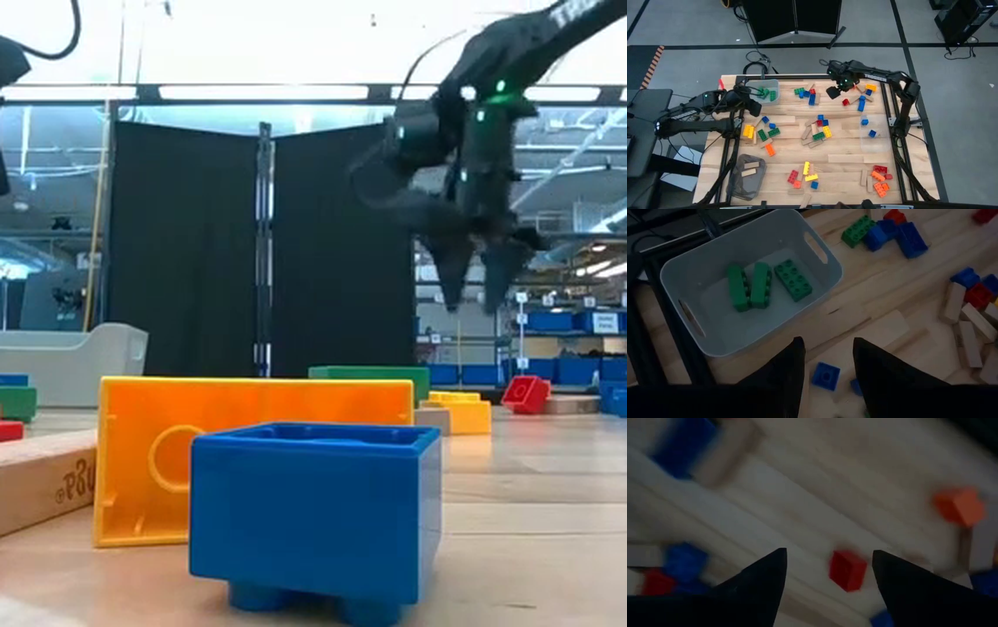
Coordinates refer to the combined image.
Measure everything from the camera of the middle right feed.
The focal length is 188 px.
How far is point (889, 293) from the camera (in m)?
0.33
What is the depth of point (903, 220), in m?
0.36
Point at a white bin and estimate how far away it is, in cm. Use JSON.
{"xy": [818, 264], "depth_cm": 29.0}
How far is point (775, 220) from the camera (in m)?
0.27
